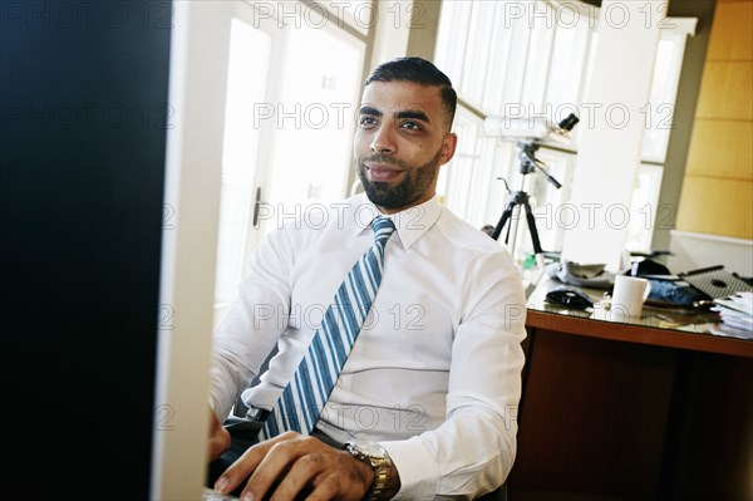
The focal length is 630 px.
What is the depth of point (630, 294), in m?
1.887
